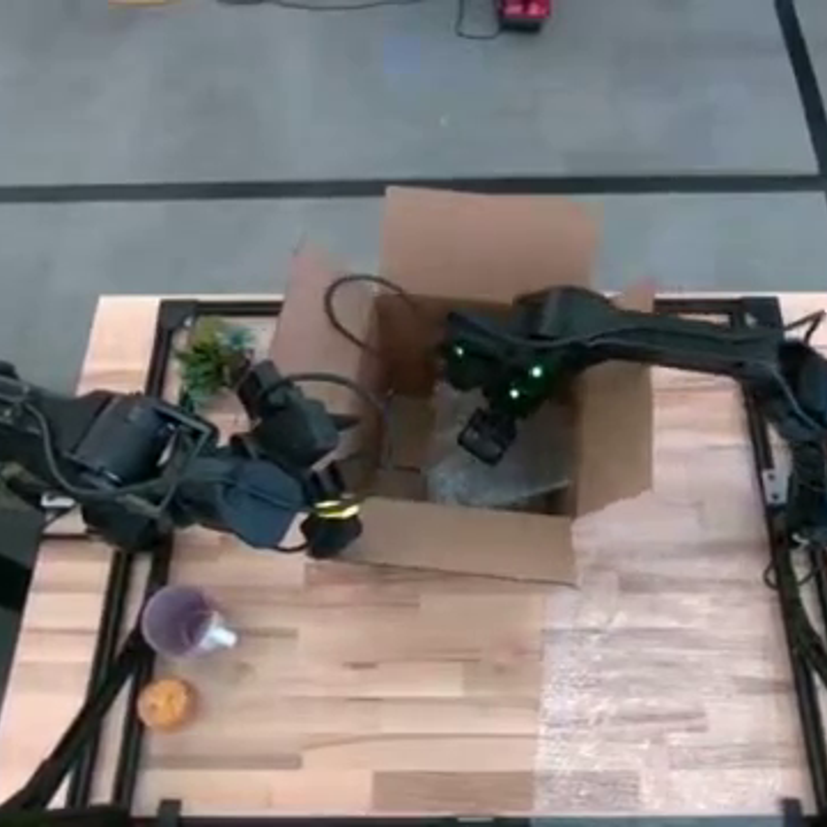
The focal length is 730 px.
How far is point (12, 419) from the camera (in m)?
0.578
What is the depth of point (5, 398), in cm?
59.2
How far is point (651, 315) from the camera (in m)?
0.705
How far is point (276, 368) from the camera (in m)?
0.666
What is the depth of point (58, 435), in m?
0.551
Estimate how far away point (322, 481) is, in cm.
64.2
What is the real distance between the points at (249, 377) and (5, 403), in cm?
19.2
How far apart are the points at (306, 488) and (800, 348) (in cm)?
49.7
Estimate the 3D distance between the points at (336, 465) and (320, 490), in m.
0.026
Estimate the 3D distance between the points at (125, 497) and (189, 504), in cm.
4.4
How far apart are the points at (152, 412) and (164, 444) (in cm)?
2.6
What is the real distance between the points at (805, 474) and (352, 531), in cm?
53.3
